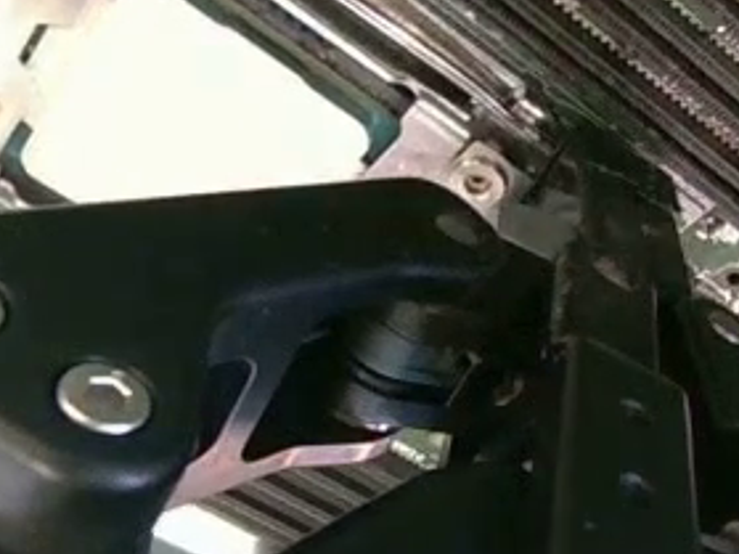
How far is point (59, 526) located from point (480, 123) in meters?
0.093

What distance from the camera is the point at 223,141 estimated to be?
15.6 centimetres

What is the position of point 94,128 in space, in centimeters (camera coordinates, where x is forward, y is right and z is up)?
(15.9, -3.9, 2.2)

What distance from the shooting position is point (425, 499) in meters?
0.084

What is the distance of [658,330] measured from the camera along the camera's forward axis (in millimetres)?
122

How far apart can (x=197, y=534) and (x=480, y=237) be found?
0.458 feet

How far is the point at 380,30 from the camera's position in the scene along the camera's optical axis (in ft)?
0.471

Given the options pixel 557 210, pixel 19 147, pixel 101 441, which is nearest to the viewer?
pixel 101 441

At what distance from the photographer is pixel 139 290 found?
8.8 centimetres

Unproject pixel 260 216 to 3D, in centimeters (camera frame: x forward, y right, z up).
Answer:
(10.3, -1.0, 0.6)

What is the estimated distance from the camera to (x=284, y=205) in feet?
0.348

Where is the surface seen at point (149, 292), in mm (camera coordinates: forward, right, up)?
(88, -17, -1)

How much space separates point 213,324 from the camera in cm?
8.9

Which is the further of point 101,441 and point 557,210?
point 557,210

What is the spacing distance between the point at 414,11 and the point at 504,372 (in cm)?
5.4

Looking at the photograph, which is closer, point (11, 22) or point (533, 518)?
point (533, 518)

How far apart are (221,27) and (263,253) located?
5.5cm

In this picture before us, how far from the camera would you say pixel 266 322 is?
0.096 m

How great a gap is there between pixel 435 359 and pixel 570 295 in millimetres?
16

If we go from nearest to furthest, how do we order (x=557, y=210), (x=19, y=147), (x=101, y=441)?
(x=101, y=441)
(x=557, y=210)
(x=19, y=147)

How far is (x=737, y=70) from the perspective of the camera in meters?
0.137

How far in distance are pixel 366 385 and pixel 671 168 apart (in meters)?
0.064
